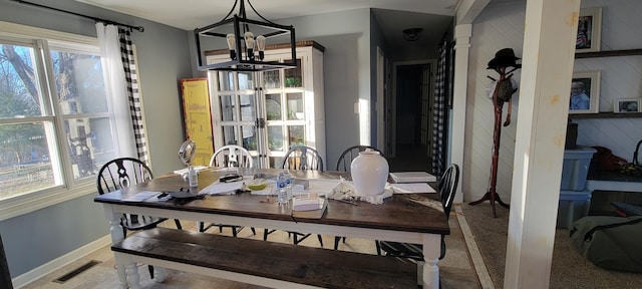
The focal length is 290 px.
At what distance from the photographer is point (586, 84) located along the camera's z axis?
2852 millimetres

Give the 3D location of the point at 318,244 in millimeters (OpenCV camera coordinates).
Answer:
(-22, 889, 2596)

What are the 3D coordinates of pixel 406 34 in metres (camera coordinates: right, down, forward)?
(1.30, -1.67, 4.43)

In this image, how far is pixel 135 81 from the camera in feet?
10.0

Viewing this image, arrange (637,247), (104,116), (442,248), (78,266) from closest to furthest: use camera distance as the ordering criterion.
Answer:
1. (442,248)
2. (637,247)
3. (78,266)
4. (104,116)

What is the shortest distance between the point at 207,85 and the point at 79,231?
6.16 ft

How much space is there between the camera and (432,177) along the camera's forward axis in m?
1.94

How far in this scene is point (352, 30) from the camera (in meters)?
3.17

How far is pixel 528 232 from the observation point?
1.48 m

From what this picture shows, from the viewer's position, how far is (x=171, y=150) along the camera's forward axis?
359 cm

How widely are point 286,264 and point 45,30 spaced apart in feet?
8.87

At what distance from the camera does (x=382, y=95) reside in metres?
4.53

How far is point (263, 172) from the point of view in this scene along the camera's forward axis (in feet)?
7.86

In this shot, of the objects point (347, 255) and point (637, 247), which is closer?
point (347, 255)

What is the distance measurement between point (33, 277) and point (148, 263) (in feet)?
4.19

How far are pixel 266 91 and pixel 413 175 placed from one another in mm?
1859

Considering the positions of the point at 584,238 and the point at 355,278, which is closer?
the point at 355,278

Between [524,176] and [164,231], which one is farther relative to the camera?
[164,231]

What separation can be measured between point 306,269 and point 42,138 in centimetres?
251

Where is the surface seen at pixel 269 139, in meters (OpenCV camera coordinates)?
(-0.59, -0.05, 3.31)

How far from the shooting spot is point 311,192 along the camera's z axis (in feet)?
6.01

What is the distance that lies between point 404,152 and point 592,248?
4619 mm

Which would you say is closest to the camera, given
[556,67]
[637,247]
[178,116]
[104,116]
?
[556,67]
